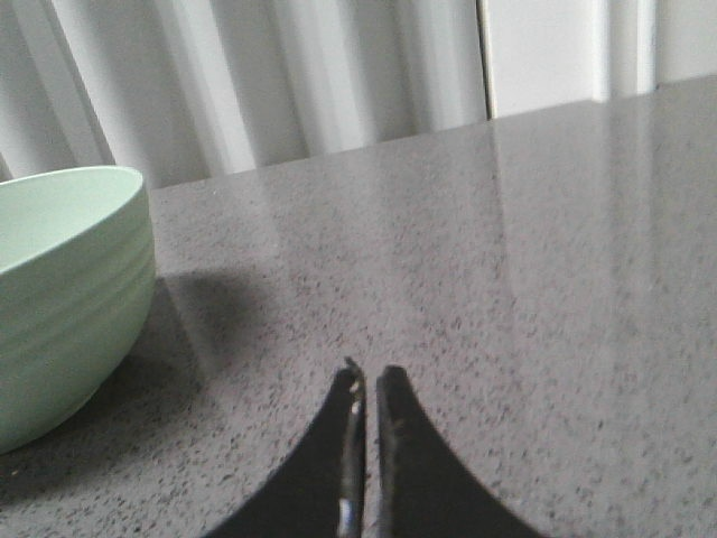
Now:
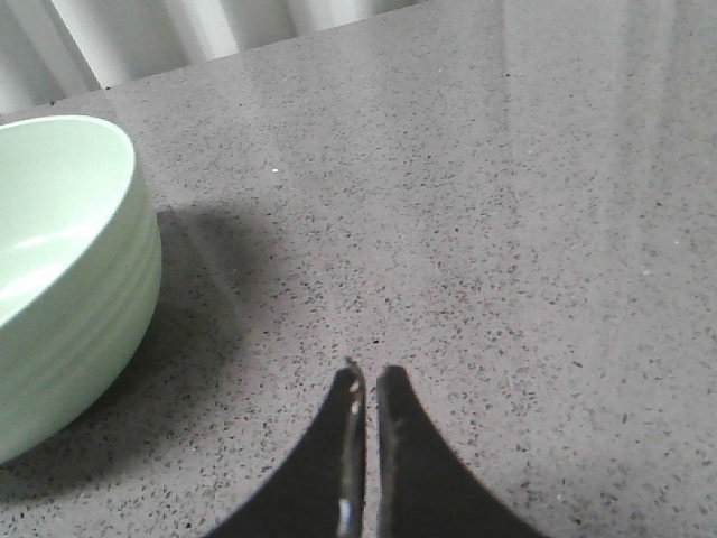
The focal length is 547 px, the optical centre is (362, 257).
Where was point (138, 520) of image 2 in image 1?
[85, 526]
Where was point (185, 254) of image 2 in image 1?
[179, 308]
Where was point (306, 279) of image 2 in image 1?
[291, 323]
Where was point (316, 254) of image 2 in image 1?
[304, 304]
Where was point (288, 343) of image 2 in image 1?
[266, 373]
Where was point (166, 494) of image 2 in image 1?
[120, 502]
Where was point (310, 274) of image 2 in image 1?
[296, 319]
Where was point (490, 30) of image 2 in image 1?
[479, 149]
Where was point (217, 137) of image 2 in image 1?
[226, 224]
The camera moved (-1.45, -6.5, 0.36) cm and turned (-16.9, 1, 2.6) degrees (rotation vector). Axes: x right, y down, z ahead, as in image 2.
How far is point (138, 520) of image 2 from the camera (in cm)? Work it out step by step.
Same point in image 1: (85, 526)
Lens distortion: small
Corrected for the turn = (85, 526) rotated by (16.9, -1, -2.6) degrees = (108, 359)
Disparity in y = 359 - 520 = -161 px
Pixels from centre = 359 - 257 = 102 px
Depth = (focal length * move down - pixels from centre * move ahead) / disparity = (547 * (-6.5) - 102 * 0.36) / (-161) = (-3555.5 - 36.72) / (-161) = -3592.22 / (-161) = 22.3 cm
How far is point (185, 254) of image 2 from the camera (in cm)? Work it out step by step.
Same point in image 1: (179, 308)
Lens distortion: small
Corrected for the turn = (179, 308) rotated by (16.9, -1, -2.6) degrees = (164, 154)
Disparity in y = 154 - 254 = -100 px
Pixels from centre = 154 - 257 = -103 px
Depth = (focal length * move down - pixels from centre * move ahead) / disparity = (547 * (-6.5) - (-103) * 0.36) / (-100) = (-3555.5 - (-37.08)) / (-100) = -3518.42 / (-100) = 35.2 cm
